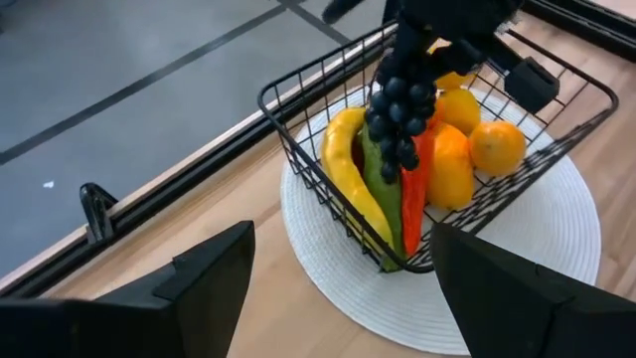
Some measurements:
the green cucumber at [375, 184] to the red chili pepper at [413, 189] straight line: 4.0 centimeters
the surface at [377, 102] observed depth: 30.1 centimeters
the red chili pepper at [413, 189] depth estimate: 33.1 centimeters
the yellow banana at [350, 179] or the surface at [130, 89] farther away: the surface at [130, 89]
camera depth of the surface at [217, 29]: 186.3 centimeters
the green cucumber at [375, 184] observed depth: 34.3 centimeters
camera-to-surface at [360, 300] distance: 32.9 centimeters
